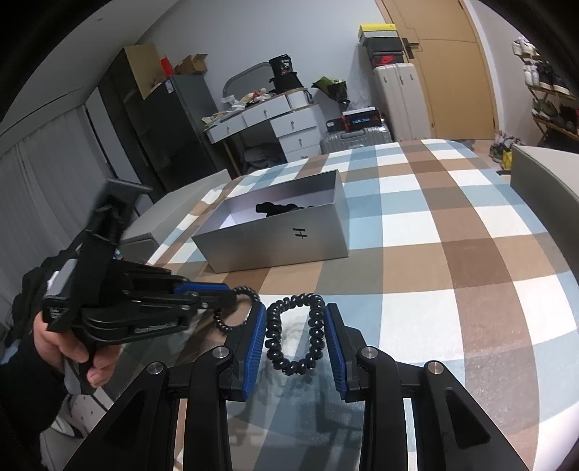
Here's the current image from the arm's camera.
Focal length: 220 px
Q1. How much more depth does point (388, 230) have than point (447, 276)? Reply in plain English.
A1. Relative to the camera, point (388, 230) is deeper than point (447, 276) by 77 millimeters.

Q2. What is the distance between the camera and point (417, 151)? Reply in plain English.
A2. Relative to the camera, point (417, 151) sits at a depth of 401 millimeters.

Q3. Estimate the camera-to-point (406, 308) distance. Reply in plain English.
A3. The camera sees point (406, 308) at a depth of 157 millimeters.

